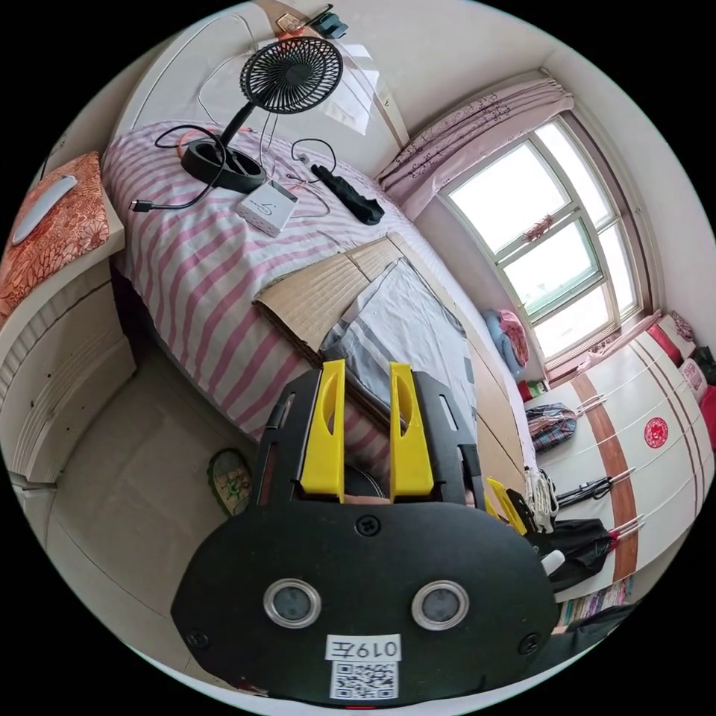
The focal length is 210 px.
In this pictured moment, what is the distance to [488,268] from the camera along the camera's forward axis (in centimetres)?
187.5

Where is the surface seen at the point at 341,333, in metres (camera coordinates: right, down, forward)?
(-0.025, -0.040, 0.278)

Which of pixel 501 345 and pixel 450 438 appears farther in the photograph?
pixel 501 345

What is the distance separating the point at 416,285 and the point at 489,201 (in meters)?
2.202

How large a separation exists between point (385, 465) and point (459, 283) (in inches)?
89.17

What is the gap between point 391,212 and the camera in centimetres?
123.6

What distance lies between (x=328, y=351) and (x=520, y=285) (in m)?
2.892

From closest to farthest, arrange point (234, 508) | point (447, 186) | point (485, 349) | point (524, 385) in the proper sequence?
1. point (234, 508)
2. point (485, 349)
3. point (447, 186)
4. point (524, 385)

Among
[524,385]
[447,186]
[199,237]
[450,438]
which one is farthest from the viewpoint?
[524,385]

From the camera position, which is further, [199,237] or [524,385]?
[524,385]

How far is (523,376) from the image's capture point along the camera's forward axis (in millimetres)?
2448

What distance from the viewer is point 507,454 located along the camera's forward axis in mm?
643

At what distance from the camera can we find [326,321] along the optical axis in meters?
0.273

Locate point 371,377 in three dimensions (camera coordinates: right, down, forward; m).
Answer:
(0.014, 0.019, 0.271)

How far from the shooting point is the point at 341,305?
0.315 meters

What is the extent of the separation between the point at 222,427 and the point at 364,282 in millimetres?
655

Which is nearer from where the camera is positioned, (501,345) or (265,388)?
(265,388)

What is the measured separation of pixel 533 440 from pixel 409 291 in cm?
240.0

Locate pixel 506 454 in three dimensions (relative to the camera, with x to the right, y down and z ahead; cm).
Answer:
(54.5, 34.1, 62.8)

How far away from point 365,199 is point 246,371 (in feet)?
3.010

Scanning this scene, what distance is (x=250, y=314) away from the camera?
0.734ft

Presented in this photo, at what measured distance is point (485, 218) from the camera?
70.19 inches

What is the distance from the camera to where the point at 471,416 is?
488mm
